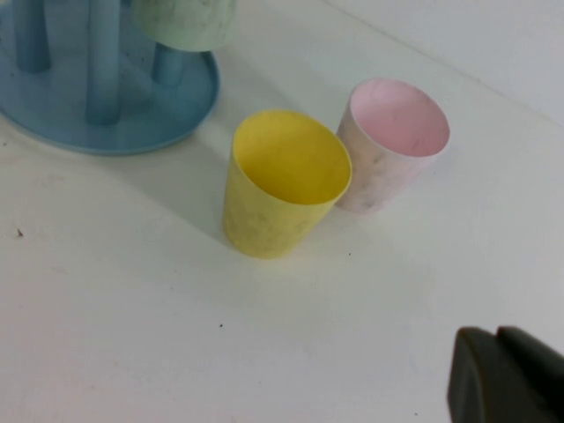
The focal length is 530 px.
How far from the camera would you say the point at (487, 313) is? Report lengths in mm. 413 mm.
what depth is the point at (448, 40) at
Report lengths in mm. 567 mm.
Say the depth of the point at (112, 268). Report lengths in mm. 344 mm.
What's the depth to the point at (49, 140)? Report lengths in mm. 377 mm.
